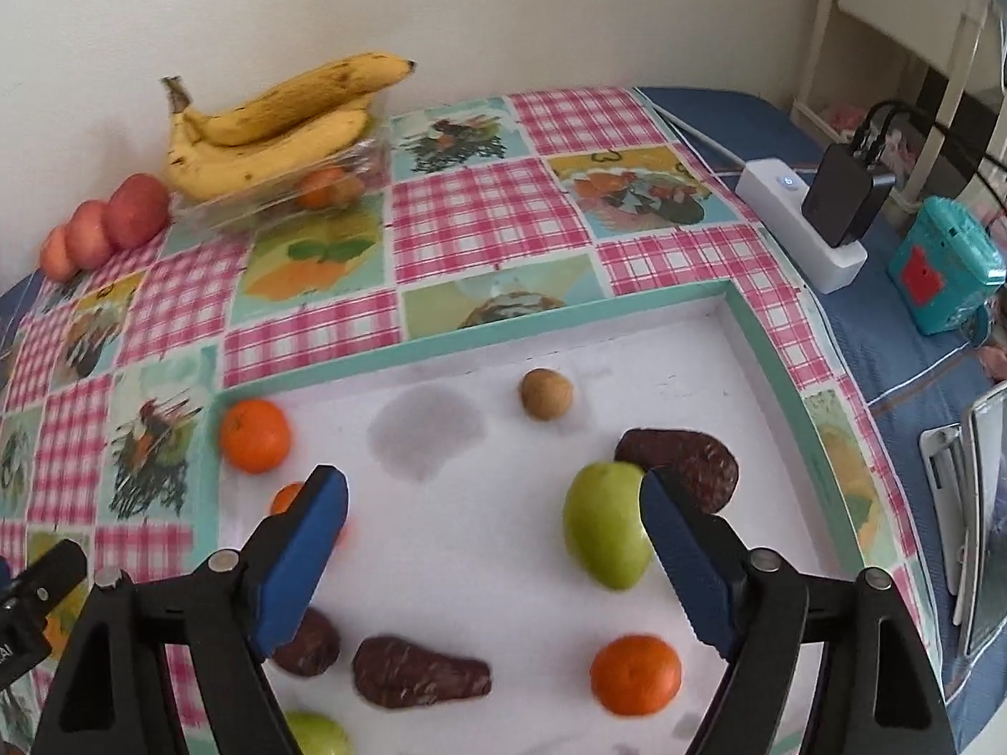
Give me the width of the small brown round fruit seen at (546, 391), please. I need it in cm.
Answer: 2.5
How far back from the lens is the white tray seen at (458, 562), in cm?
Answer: 17.6
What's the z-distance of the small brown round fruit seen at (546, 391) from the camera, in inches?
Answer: 7.6
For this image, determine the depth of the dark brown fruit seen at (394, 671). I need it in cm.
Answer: 12.8
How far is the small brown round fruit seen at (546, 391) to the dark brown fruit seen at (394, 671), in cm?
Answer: 13.4
